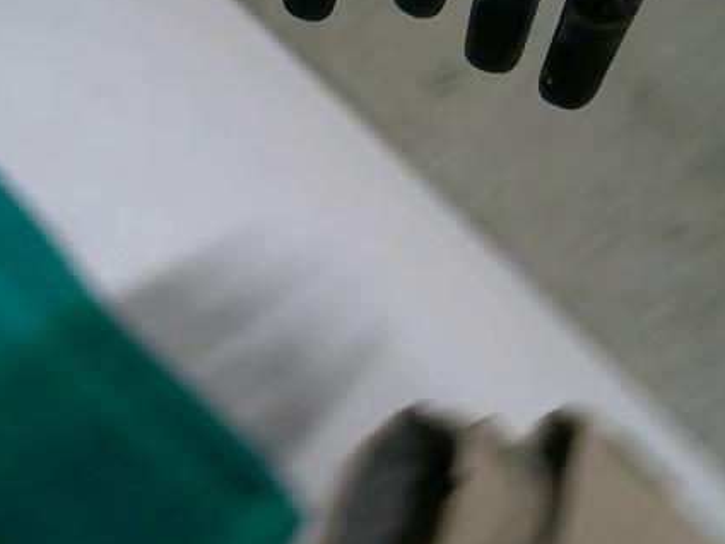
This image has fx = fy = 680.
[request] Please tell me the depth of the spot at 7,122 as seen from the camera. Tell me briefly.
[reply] Depth: 27.5 centimeters.
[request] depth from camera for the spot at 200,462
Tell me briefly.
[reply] Around 23.2 centimeters.
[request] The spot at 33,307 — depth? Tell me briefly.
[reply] 22.3 centimeters or so.
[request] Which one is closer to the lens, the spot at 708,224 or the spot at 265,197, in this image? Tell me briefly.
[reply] It's the spot at 265,197.
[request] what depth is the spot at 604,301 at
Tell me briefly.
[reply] 54.6 centimeters or so.
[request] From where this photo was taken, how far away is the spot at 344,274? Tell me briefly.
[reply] 37.7 centimeters, roughly.
